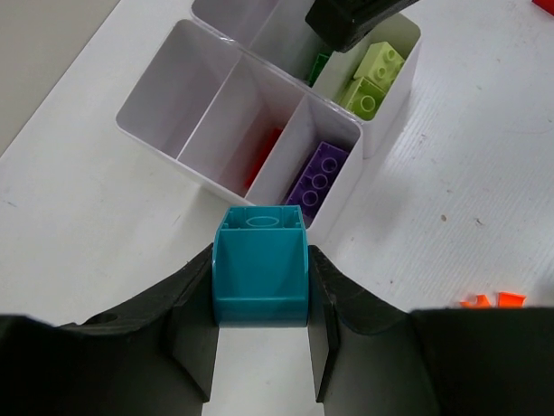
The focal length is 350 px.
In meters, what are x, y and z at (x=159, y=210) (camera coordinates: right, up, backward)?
(-0.123, -0.002, -0.370)

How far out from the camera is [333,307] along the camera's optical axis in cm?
8.1

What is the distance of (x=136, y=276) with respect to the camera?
355mm

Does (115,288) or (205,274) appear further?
(115,288)

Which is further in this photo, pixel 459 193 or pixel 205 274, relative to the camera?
pixel 459 193

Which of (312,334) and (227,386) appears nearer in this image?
(312,334)

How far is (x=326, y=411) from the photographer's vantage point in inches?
3.35

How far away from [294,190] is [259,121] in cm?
7.5

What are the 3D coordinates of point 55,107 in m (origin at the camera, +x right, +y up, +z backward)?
(-0.282, 0.128, -0.446)

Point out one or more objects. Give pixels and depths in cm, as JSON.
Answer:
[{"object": "teal plastic brick", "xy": [260, 267], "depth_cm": 12.2}]

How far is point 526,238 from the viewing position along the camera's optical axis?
0.281 meters

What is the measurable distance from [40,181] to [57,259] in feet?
0.341

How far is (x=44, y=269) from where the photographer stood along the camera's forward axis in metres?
0.385

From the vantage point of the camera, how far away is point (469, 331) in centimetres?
3.2

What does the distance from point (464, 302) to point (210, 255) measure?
0.242 meters

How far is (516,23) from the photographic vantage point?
332mm

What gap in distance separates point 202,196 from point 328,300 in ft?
0.958

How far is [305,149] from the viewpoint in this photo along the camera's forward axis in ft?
0.998
